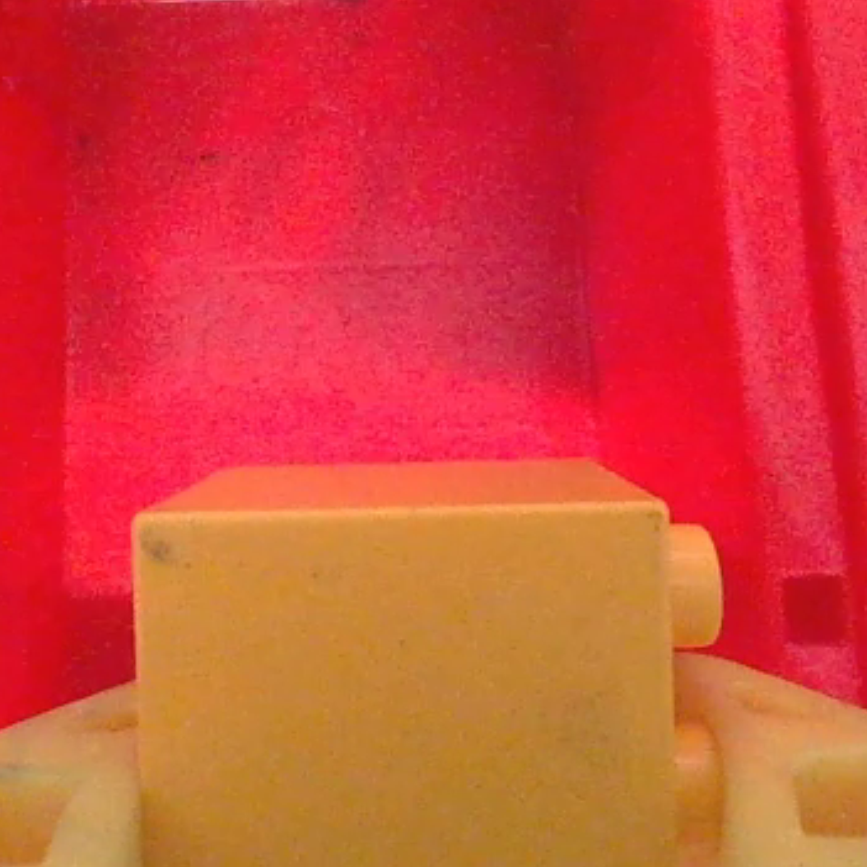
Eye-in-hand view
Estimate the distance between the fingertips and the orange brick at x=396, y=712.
Distance is 3.1 centimeters.

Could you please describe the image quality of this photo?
Grainy and slightly soft.

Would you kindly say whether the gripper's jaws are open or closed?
The jaws are apart, with a block between them, so they aren't fully closed.

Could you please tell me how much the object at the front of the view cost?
I'm sorry, but I can't tell its price from a photo.

